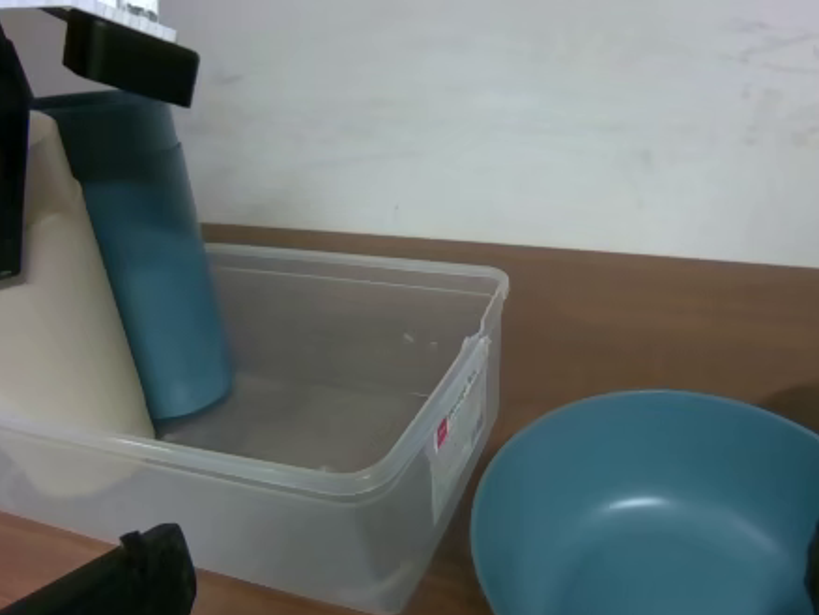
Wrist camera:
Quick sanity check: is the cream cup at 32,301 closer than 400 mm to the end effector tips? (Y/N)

Y

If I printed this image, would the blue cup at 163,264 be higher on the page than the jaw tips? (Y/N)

Y.

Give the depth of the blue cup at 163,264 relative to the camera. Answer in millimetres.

The image puts the blue cup at 163,264 at a depth of 353 mm.

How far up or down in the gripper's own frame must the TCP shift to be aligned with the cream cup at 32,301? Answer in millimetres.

The up/down offset of the cream cup at 32,301 from the tool axis, in gripper coordinates, is 30 mm down.

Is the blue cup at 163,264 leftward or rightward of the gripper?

Relative to my fingers, the blue cup at 163,264 is on my left.

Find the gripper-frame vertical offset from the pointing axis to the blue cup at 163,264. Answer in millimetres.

The TCP, moving up or down in the tool frame to center on the blue cup at 163,264, needs to go 38 mm down.

